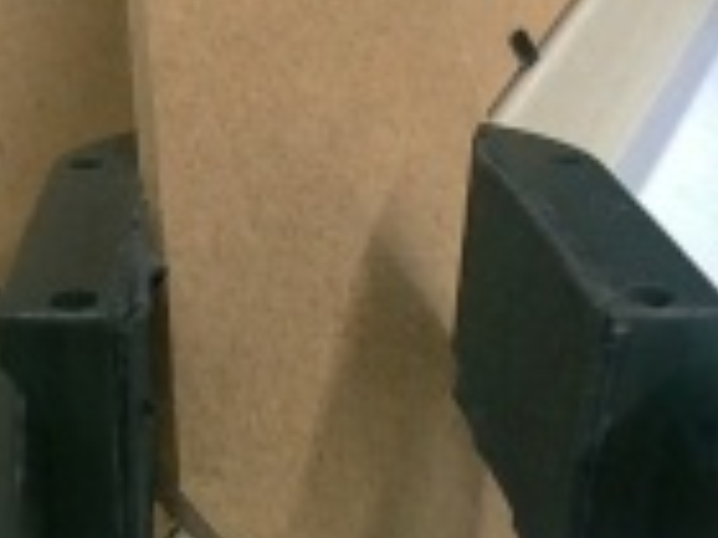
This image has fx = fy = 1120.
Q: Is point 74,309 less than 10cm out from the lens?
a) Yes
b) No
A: a
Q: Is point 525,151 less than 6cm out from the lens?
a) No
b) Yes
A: a
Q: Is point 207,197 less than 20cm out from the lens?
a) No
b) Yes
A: b
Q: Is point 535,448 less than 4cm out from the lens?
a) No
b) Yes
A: a
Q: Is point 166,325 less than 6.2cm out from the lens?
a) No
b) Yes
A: a
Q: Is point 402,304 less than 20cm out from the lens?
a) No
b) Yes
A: b
